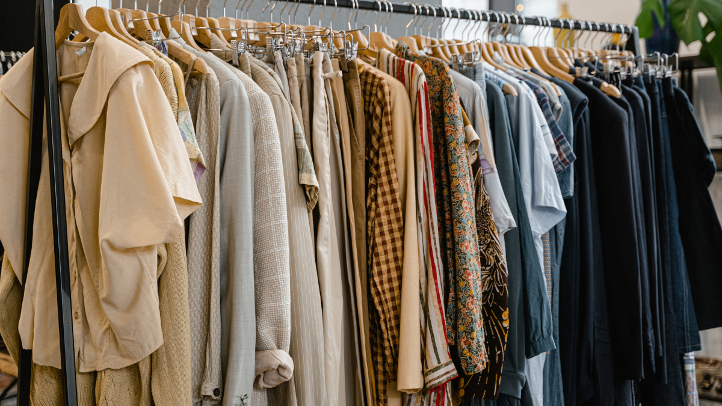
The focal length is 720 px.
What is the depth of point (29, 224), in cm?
113.4
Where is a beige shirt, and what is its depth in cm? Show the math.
Position in the image: (411, 242)
Edge pixels: (394, 77), (411, 392)
Size in pixels = √((411 - 394)² + (392 - 77)²) = 315 px
Real size ≈ 61.4 cm
Distance from the camera = focal length × real size / size in pixels = 720 × 61.4 / 315 = 140.3 cm
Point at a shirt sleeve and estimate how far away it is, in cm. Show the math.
Position in the image: (143, 166)
Edge pixels: (138, 65), (145, 245)
Size in pixels = √((145 - 138)² + (245 - 65)²) = 180 px
Real size ≈ 27.5 cm
Distance from the camera = focal length × real size / size in pixels = 720 × 27.5 / 180 = 110.0 cm
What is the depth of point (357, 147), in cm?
145.5
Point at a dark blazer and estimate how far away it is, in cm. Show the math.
Position in the image: (617, 228)
Edge pixels: (602, 92), (632, 378)
Size in pixels = √((632 - 602)² + (378 - 92)²) = 288 px
Real size ≈ 66.1 cm
Distance from the camera = focal length × real size / size in pixels = 720 × 66.1 / 288 = 165.2 cm
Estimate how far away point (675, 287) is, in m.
1.840
